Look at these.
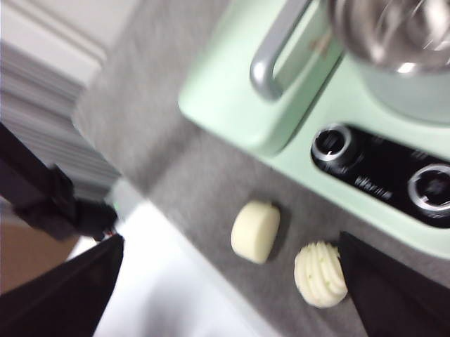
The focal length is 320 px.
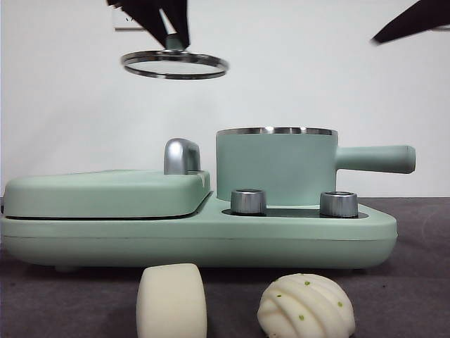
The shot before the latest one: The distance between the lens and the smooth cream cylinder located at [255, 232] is 32.8 cm.
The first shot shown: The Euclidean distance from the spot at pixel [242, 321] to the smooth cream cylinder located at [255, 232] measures 10.5 cm.
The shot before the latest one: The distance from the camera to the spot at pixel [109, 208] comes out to 54.8 cm.
